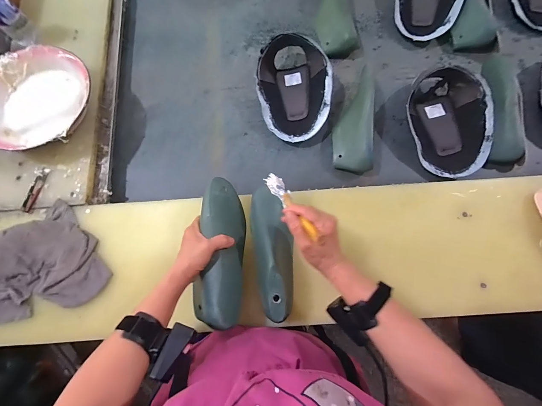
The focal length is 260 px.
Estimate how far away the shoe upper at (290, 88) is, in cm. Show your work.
Edges: (293, 33), (293, 143)
Physical size: about 26.5 cm
Size in pixels = 143 - 33 = 110 px
Distance = focal length * physical size / size in pixels = 260 * 26.5 / 110 = 62.6 cm
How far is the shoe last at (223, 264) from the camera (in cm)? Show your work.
Edges: (226, 179), (214, 329)
Physical size: about 26.6 cm
Size in pixels = sqrt((226 - 214)^2 + (329 - 179)^2) = 150 px
Distance = focal length * physical size / size in pixels = 260 * 26.6 / 150 = 46.1 cm
